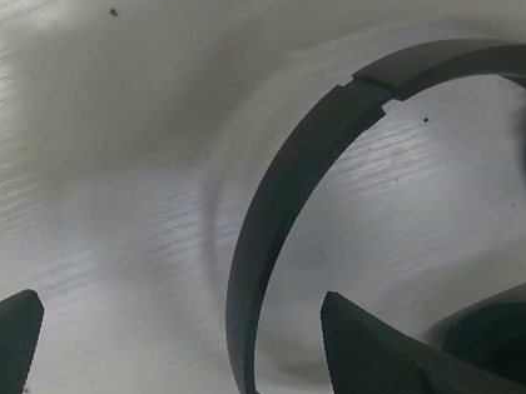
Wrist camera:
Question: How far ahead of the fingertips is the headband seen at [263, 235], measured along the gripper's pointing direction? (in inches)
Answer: 0.3

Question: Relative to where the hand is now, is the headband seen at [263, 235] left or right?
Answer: right

